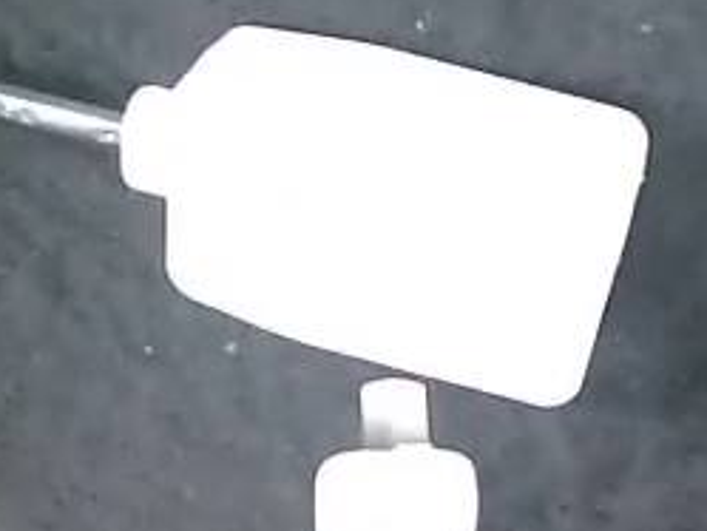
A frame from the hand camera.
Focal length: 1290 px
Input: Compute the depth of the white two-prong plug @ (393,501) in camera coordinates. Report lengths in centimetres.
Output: 13.2 centimetres
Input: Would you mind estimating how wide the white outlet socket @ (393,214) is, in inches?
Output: 1.3 inches
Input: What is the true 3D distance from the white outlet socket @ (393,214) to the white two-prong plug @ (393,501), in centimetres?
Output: 3.0 centimetres
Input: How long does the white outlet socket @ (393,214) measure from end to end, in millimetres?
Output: 56 millimetres
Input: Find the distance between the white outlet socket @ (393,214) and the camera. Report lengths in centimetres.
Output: 13.6 centimetres
